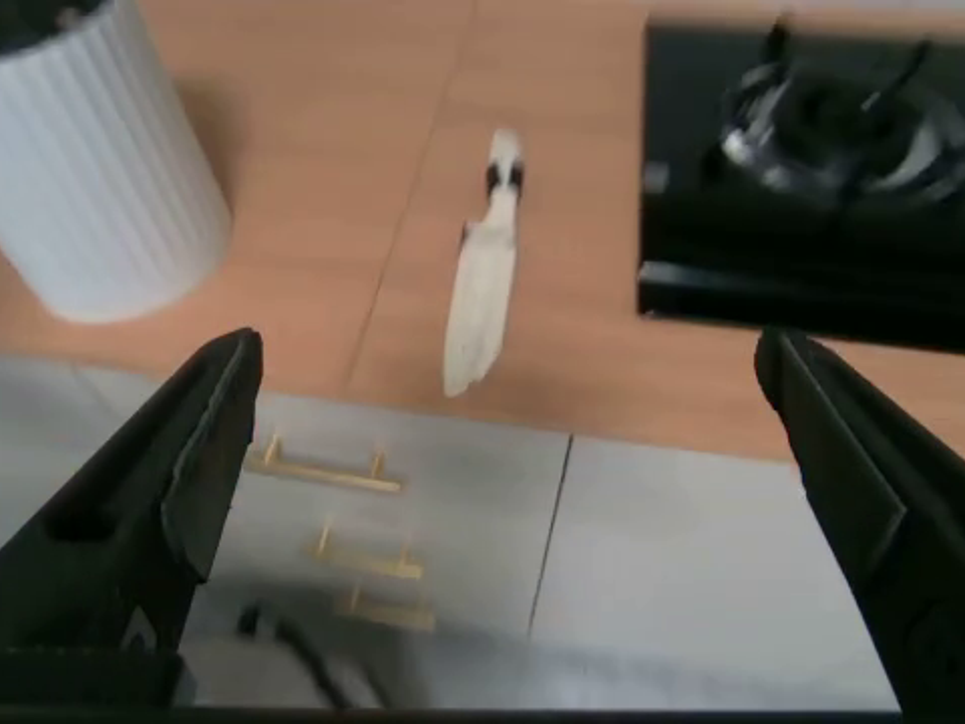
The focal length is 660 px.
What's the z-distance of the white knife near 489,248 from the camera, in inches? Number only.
19.1
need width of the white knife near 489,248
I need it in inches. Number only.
1.6
